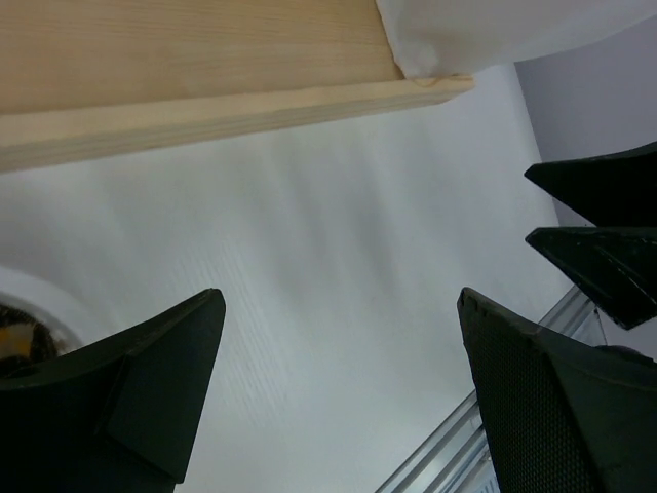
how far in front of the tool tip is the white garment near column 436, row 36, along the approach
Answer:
39.5 centimeters
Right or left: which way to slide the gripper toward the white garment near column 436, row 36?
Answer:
Right
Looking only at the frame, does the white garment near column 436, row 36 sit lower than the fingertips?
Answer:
No
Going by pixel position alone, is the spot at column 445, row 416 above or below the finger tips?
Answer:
Below
